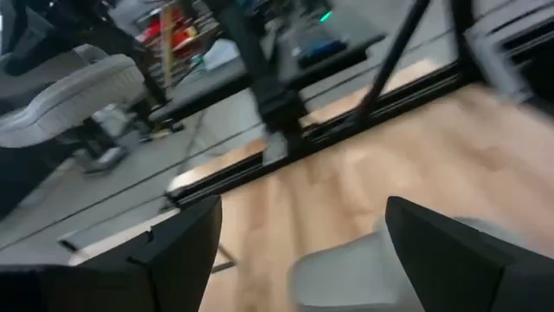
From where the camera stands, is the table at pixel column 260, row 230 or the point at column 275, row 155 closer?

table at pixel column 260, row 230

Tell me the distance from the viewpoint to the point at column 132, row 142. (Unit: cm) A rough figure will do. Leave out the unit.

398

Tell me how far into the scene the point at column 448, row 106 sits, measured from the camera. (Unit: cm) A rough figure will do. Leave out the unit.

52

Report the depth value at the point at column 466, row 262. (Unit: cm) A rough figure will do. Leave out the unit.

7

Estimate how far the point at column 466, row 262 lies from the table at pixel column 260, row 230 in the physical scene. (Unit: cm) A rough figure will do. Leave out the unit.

45

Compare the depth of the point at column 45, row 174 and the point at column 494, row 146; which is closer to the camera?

point at column 494, row 146

